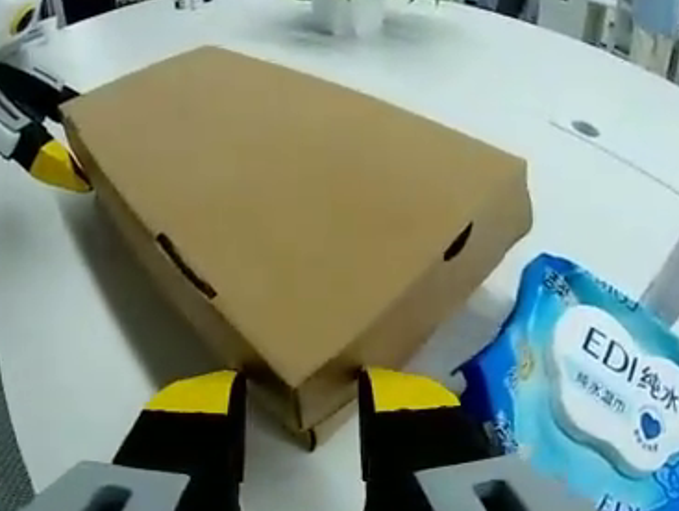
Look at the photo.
**Which is closer: the spot at pixel (291, 384), the spot at pixel (365, 187)?**
the spot at pixel (291, 384)

**How far is the blue wipes pack located at (604, 386) from where the picture was taken?**
149 mm

**Compute the depth of the box located at (298, 200) in camera coordinates.**
152 mm

**how far away is the spot at pixel (517, 452) from the camera in this shot**
139 mm

**Depth reading at the spot at pixel (221, 91)?**
228 mm

**Quick one: depth of the spot at pixel (494, 284)?**
241 mm

